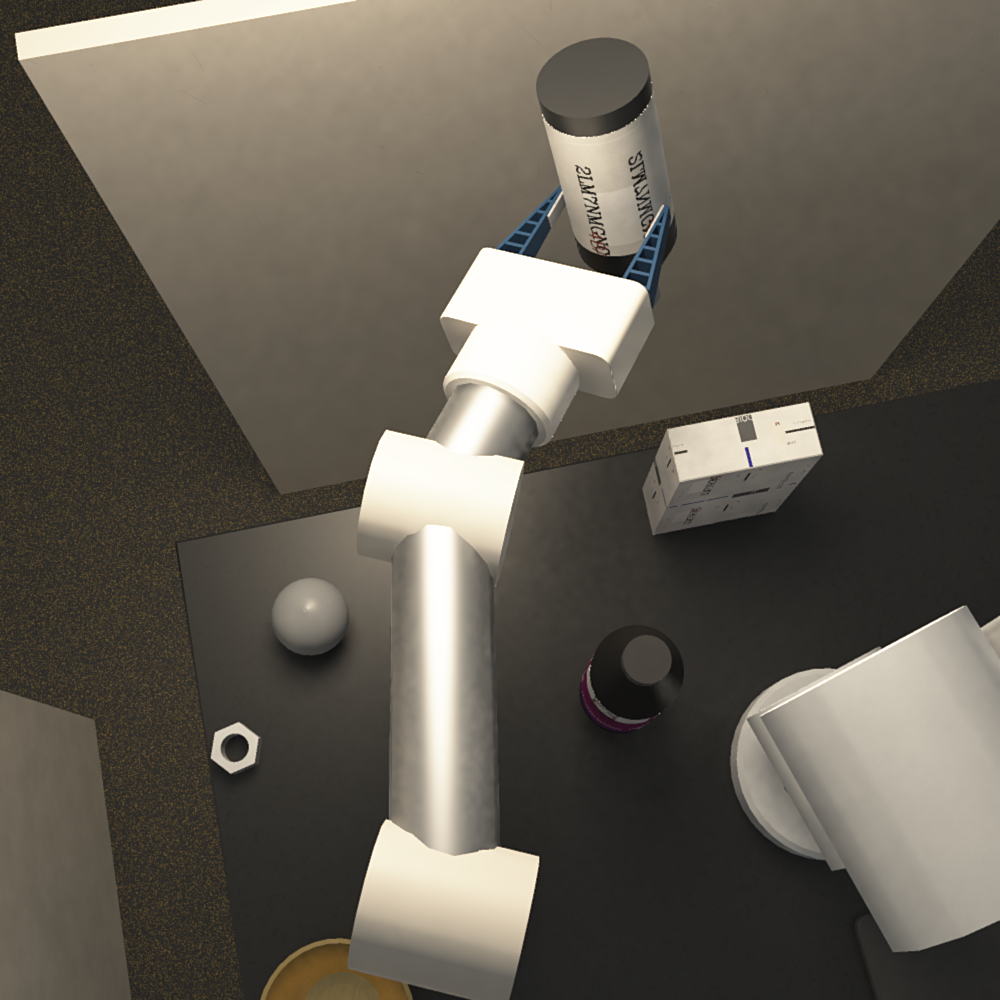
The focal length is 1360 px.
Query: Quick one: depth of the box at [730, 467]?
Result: 35.4 inches
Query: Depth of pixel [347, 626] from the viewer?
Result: 39.6 inches
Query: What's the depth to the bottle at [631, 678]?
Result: 33.1 inches
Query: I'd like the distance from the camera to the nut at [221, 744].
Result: 39.1 inches
